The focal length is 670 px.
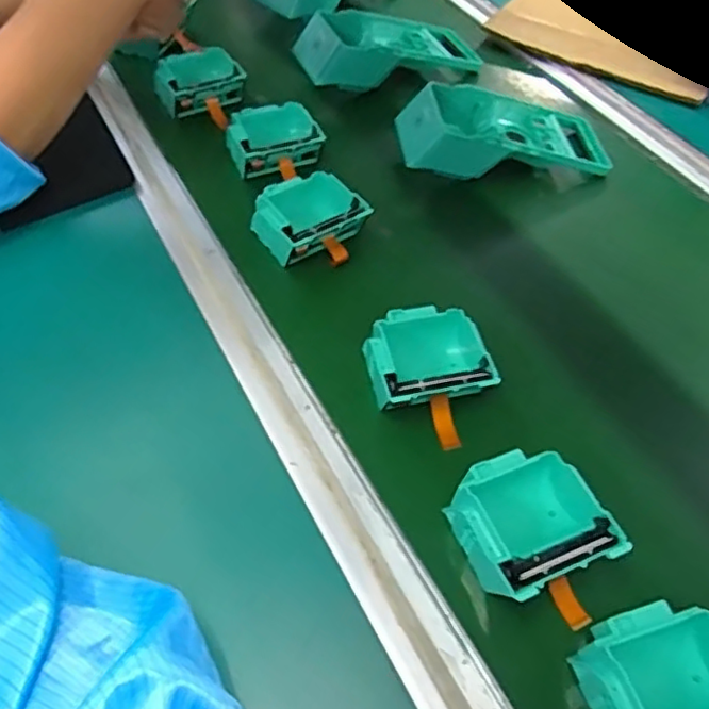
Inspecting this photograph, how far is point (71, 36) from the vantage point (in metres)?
0.474

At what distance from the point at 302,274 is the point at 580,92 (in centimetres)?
38.0

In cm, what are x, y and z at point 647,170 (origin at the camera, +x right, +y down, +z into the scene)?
(26.7, -16.7, 61.4)

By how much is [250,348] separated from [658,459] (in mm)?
283

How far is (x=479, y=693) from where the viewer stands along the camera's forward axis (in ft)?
1.124

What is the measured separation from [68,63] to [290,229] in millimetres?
196

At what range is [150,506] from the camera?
1.395 feet

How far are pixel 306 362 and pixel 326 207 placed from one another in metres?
0.132

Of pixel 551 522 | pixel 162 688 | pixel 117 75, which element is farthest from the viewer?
pixel 117 75

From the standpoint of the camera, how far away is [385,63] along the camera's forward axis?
2.197ft

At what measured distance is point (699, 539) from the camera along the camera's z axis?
0.407 meters

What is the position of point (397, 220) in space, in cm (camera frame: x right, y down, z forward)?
(3.7, -11.4, 57.5)

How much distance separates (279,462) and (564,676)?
7.89 inches

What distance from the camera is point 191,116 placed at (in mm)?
674

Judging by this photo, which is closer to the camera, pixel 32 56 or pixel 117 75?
pixel 32 56

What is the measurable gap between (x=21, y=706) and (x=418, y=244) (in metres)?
0.418

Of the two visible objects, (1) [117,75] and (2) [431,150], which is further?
(1) [117,75]

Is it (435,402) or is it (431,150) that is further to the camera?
(431,150)

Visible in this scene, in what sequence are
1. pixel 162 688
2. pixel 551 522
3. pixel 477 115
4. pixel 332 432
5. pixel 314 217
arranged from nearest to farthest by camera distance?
pixel 162 688 → pixel 551 522 → pixel 332 432 → pixel 314 217 → pixel 477 115

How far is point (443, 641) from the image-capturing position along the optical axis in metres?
0.357

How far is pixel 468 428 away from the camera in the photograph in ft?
1.456

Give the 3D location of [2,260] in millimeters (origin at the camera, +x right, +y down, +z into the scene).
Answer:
(-278, -74, 532)

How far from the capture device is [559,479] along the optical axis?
40.5 cm
